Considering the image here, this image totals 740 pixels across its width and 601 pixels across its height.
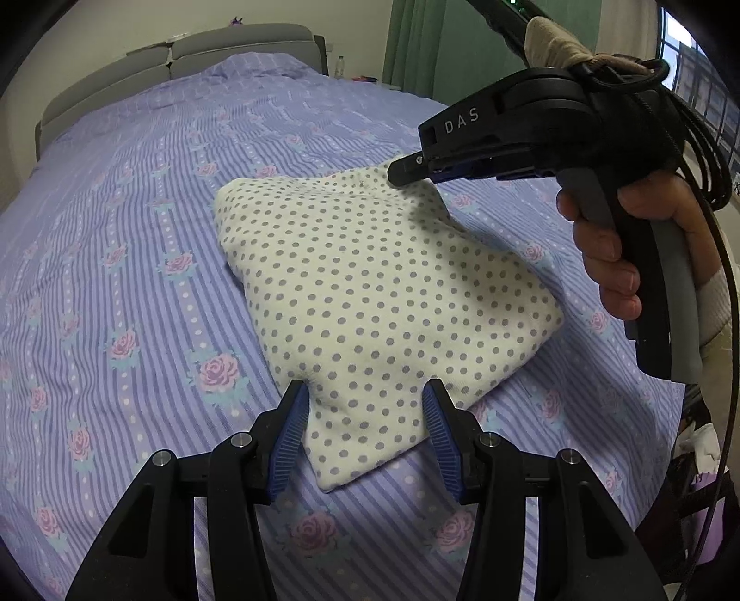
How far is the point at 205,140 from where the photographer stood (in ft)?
0.982

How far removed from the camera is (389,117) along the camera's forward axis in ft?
1.367

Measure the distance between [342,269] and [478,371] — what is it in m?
0.086

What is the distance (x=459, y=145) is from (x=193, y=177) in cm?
27.0

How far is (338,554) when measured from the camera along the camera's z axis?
0.093 meters

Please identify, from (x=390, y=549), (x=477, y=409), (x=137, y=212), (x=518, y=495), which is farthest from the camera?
(x=137, y=212)

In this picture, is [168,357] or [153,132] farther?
[153,132]

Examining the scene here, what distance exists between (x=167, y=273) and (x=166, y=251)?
2.5 cm

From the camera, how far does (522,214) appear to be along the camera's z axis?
0.277 metres

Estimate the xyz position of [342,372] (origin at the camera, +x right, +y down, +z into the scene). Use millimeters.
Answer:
(-10, 25, 121)

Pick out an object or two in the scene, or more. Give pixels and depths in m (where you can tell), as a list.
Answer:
- purple striped bedspread [139,241]: 0.170 m
- grey headboard [184,51]

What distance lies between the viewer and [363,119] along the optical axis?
0.392 meters

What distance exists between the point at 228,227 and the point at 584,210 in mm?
205

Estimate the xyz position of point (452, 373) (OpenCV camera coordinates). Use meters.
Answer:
(0.042, 0.028, 0.131)

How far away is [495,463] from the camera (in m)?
0.066

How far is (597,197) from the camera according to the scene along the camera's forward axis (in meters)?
0.090

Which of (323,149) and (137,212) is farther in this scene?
(323,149)

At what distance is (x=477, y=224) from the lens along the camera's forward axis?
250mm
